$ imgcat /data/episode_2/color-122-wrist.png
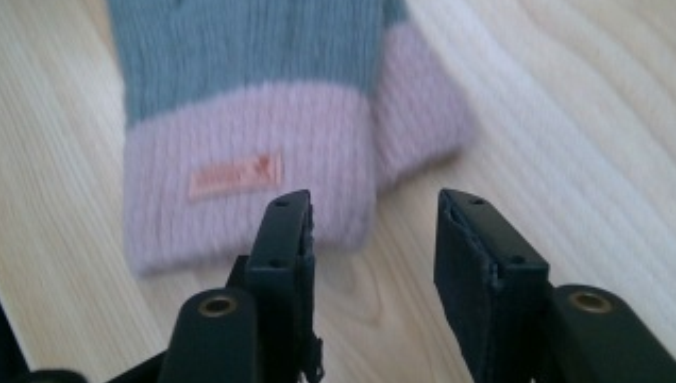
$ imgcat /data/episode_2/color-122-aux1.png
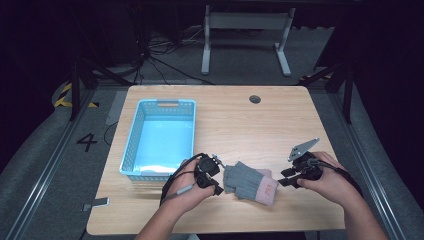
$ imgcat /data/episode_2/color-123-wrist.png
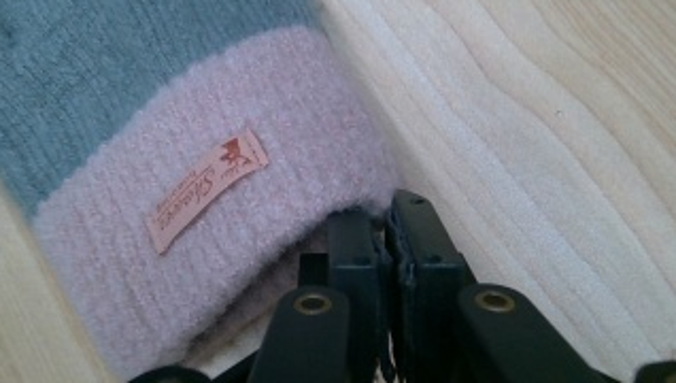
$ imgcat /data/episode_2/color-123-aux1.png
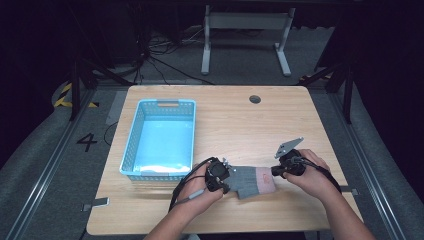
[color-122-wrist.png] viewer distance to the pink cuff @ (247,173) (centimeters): 15.8
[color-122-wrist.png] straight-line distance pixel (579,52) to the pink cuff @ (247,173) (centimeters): 12.8
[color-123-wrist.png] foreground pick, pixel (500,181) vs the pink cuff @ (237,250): pink cuff @ (237,250)
